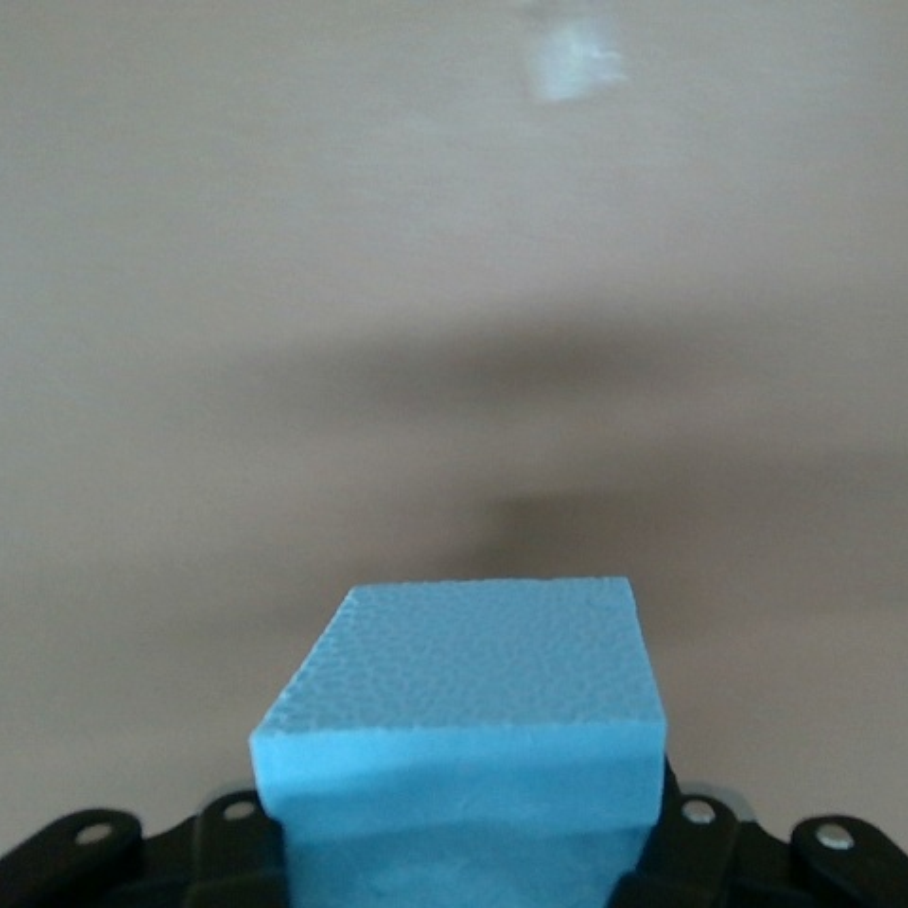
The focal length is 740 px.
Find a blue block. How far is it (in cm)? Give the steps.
Location: (485, 714)
Opposite edges: (252, 743), (663, 743)
Size in pixels = 663 - 252 = 411 px
Actual size ≈ 5.9 cm
Depth = focal length * actual size / size in pixels = 740 * 5.9 / 411 = 10.6 cm
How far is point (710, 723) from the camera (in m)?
0.298
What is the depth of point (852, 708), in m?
0.295
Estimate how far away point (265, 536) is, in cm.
27.3
